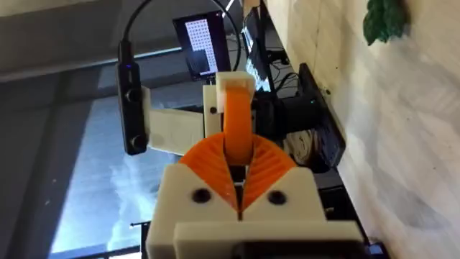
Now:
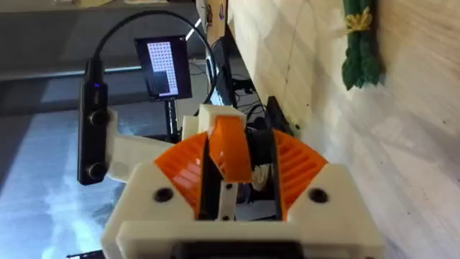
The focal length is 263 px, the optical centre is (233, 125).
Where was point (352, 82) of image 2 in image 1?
[374, 36]
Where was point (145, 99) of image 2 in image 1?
[188, 79]
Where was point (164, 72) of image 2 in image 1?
[203, 50]
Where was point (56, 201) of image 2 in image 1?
[119, 178]
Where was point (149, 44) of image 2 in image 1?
[187, 24]
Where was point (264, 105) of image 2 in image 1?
[296, 73]
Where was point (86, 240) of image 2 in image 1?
[146, 210]
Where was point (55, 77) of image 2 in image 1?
[107, 64]
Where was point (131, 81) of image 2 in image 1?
[173, 63]
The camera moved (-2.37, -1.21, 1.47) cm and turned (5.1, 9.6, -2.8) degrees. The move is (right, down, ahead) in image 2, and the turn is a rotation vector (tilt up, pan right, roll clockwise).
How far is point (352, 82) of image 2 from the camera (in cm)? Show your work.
In image 1: (374, 36)
Lens distortion: small
Corrected for the turn = (374, 36) rotated by (-5.1, -9.6, 2.8) degrees = (322, 72)
Shift in x = 322 - 352 = -30 px
Pixels from centre = 322 - 233 = 89 px
Depth = (focal length · move right - pixels from centre · move ahead) / shift = (263 · (-2.37) - 89 · 1.47) / (-30) = (-623.31 - 130.83) / (-30) = -754.14 / (-30) = 25.1 cm
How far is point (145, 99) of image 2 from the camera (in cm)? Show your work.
In image 1: (188, 79)
Lens distortion: small
Corrected for the turn = (188, 79) rotated by (-5.1, -9.6, 2.8) degrees = (144, 98)
Shift in x = 144 - 145 = -1 px, too small to triangulate
Depth ≈ 309.0 cm
